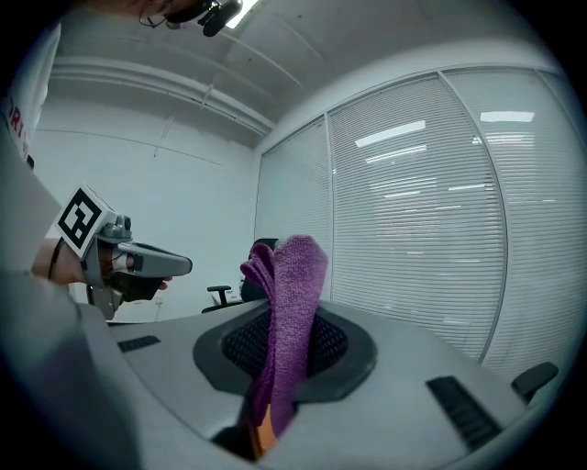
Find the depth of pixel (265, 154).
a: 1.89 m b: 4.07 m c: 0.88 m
a: 1.89 m

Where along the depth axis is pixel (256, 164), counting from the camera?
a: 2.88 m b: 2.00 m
b: 2.00 m

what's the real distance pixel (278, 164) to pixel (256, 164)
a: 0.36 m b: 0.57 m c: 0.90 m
b: 0.57 m

